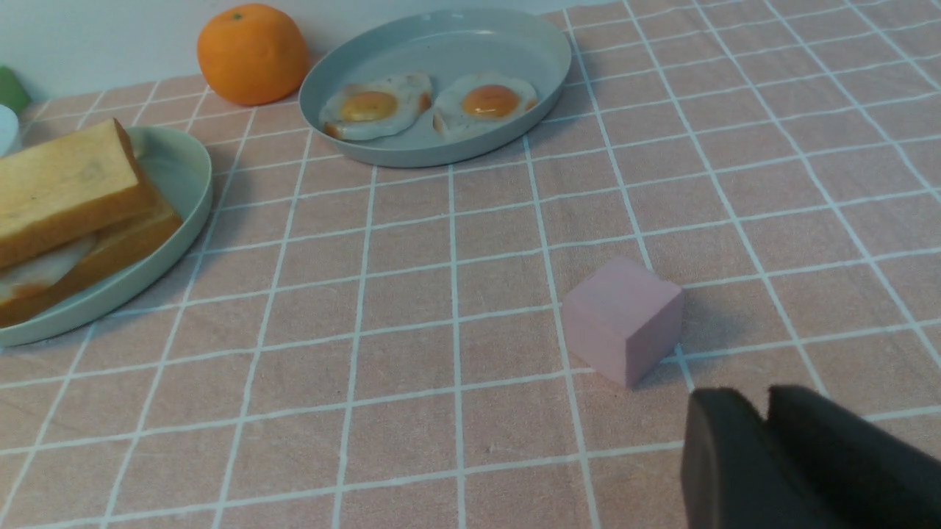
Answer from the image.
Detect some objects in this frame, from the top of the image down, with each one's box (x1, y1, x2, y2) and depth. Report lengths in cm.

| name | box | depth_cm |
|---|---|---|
| orange fruit | [197, 4, 310, 106] | 46.2 |
| gray plate | [299, 9, 571, 168] | 50.8 |
| fried egg | [319, 72, 432, 141] | 44.2 |
| fried egg | [433, 72, 538, 142] | 42.6 |
| toast sandwich | [0, 120, 182, 328] | 35.5 |
| gray plate | [0, 127, 212, 348] | 44.1 |
| fried egg | [0, 234, 97, 303] | 34.9 |
| pink cube | [561, 256, 684, 388] | 25.0 |

